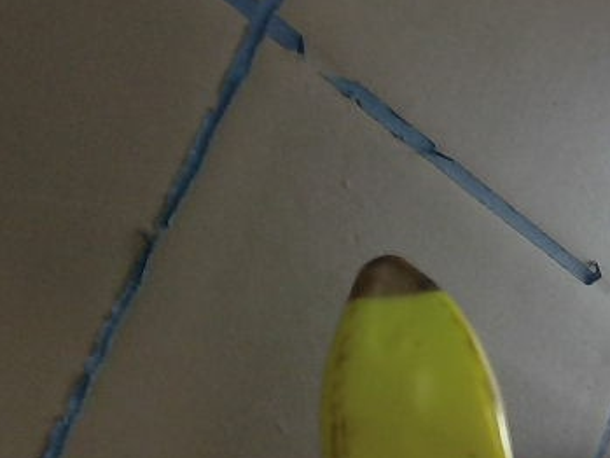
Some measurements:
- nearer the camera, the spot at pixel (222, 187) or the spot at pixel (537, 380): spot at pixel (222, 187)
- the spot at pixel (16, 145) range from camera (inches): 12
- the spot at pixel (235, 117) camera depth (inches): 14
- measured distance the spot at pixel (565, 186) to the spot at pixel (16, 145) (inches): 13
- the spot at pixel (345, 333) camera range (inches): 6
